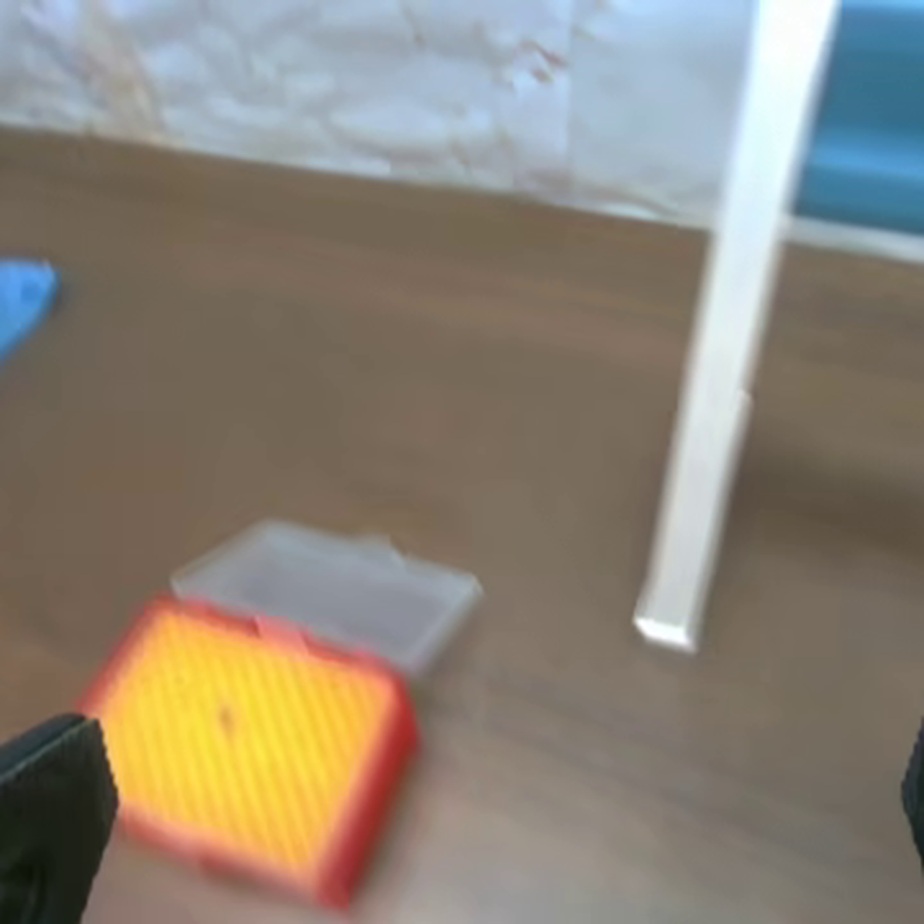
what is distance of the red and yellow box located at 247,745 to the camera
Approximately 32.9 cm.

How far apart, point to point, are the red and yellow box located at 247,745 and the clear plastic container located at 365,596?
Approximately 11.4 cm.

